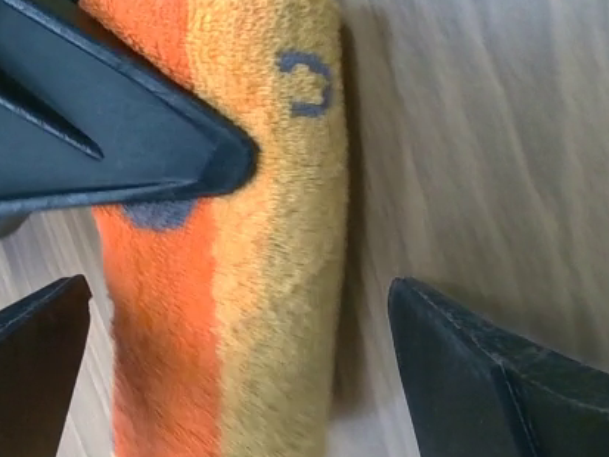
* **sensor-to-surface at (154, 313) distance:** 13.6 centimeters.
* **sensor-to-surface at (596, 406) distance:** 6.8 centimeters.
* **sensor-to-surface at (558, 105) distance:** 12.6 centimeters.
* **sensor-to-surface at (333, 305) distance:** 14.2 centimeters.
